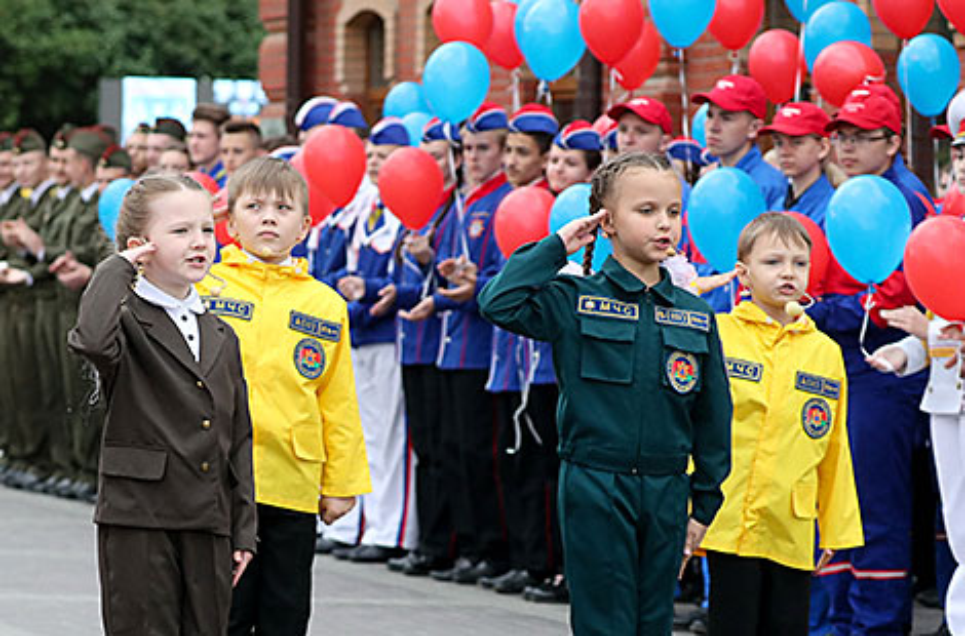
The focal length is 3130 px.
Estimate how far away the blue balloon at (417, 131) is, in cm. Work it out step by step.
Edges: (417, 112), (417, 146)
Physical size ≈ 19.8 cm
Size in pixels = 146 - 112 = 34 px
Distance = focal length × physical size / size in pixels = 3130 × 19.8 / 34 = 1822.8 cm
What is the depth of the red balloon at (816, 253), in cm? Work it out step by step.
Edges: (795, 211), (818, 295)
Physical size ≈ 36.0 cm
Size in pixels = √((818 - 795)² + (295 - 211)²) = 87 px
Distance = focal length × physical size / size in pixels = 3130 × 36.0 / 87 = 1295.2 cm
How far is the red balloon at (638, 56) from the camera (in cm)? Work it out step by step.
Edges: (659, 34), (621, 87)
Physical size ≈ 33.1 cm
Size in pixels = √((659 - 621)² + (87 - 34)²) = 65 px
Distance = focal length × physical size / size in pixels = 3130 × 33.1 / 65 = 1593.9 cm
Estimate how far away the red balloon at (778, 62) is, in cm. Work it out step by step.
Edges: (775, 29), (775, 104)
Physical size ≈ 37.2 cm
Size in pixels = 104 - 29 = 75 px
Distance = focal length × physical size / size in pixels = 3130 × 37.2 / 75 = 1552.5 cm
